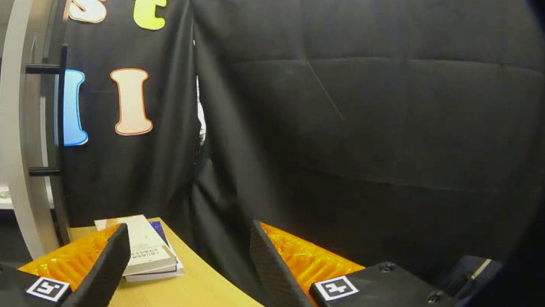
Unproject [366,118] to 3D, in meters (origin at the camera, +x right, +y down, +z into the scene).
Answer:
(0.276, -0.101, 0.669)

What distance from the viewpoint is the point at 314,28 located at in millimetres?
690

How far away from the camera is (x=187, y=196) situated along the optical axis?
111.6 cm

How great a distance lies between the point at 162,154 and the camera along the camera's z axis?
3.239 ft

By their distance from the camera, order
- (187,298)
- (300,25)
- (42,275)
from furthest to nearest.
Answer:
(300,25) > (187,298) > (42,275)

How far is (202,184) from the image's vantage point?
42.51 inches

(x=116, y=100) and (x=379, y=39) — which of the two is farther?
(x=116, y=100)

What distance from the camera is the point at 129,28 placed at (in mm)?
768

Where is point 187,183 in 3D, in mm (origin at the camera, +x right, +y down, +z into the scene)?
(-392, 164, 1096)

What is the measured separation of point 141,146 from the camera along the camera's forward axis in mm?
911

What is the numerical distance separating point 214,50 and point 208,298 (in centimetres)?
104.4

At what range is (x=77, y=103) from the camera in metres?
0.60

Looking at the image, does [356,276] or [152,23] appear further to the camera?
[152,23]

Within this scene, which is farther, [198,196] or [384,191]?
[198,196]

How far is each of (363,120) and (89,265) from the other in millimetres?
706

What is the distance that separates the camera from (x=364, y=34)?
615 mm

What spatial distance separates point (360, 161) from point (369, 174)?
5.1 centimetres

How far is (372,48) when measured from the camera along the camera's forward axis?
2.016 ft

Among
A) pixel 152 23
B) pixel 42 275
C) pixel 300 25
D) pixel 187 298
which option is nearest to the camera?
pixel 42 275

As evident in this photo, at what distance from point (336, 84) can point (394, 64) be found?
0.647 ft

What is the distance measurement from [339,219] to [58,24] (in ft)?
2.93

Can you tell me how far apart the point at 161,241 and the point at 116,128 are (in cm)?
53.7

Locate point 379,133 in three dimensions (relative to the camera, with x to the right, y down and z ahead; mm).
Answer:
(311, -51, 658)
